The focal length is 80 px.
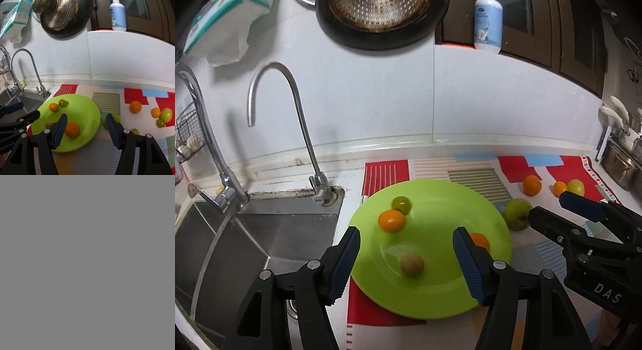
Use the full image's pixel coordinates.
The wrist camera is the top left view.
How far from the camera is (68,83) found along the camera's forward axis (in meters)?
0.407

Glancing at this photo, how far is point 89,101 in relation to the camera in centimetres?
27.6

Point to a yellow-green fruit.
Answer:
[167,115]

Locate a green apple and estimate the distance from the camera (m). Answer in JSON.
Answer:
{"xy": [117, 117], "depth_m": 0.183}

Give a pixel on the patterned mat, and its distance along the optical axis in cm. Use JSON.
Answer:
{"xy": [136, 97], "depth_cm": 28.8}

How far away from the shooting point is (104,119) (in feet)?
0.635

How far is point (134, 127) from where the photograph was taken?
0.189 meters

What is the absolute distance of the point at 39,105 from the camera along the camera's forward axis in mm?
339

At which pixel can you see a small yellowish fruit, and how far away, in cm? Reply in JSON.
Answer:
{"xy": [135, 131], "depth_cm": 15.9}

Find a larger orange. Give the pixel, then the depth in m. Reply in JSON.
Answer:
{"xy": [72, 129], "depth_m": 0.171}

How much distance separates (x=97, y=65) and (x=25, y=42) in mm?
451

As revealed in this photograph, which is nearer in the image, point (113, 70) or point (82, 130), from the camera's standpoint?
point (82, 130)

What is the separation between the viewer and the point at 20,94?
43.9 centimetres

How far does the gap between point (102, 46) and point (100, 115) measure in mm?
247

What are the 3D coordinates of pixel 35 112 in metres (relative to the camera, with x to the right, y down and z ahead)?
(-0.095, 0.044, 0.124)

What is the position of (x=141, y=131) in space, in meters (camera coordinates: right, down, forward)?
(0.153, 0.120, 0.174)

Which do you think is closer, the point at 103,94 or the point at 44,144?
the point at 44,144

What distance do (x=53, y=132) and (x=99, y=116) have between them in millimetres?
164

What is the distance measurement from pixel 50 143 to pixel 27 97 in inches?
18.79

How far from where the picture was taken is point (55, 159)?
129mm

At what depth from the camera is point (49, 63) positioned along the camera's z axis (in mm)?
388

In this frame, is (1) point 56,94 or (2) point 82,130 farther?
(1) point 56,94
